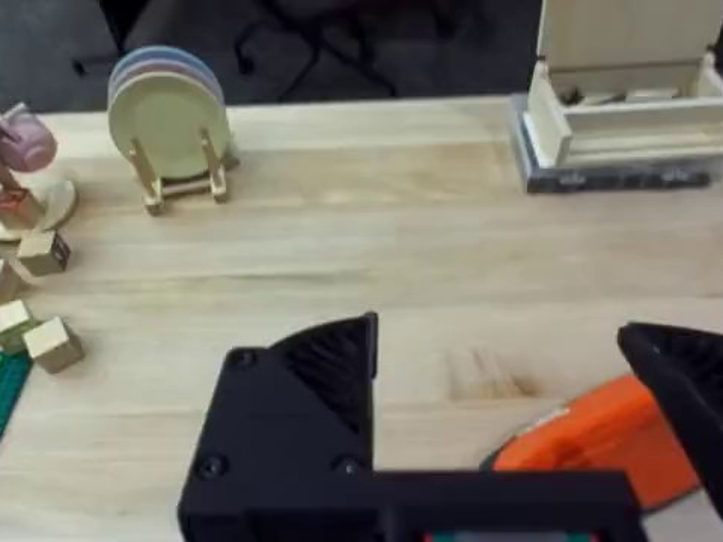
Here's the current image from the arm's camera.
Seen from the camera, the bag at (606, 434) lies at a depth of 33 cm.
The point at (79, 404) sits 44 cm from the camera.
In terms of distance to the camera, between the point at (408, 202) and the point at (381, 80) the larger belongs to the point at (381, 80).
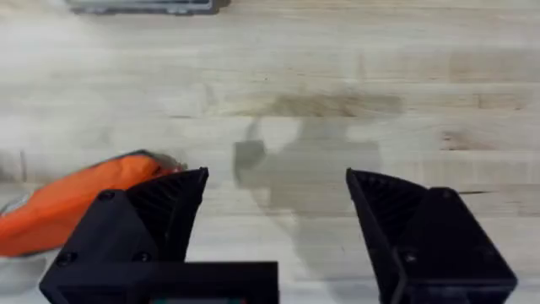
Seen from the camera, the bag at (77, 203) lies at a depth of 34 cm.
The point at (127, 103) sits 42 cm from the camera.
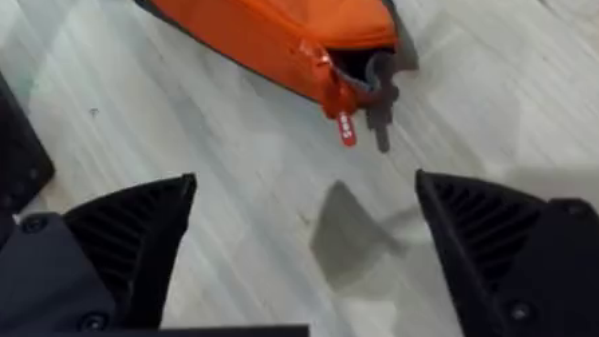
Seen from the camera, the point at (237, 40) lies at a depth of 32 cm.
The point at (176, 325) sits 40 cm from the camera.
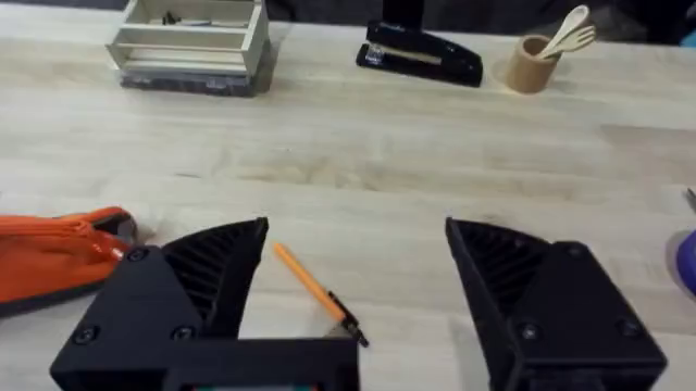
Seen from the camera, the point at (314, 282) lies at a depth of 41 cm.
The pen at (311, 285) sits 41 cm from the camera.
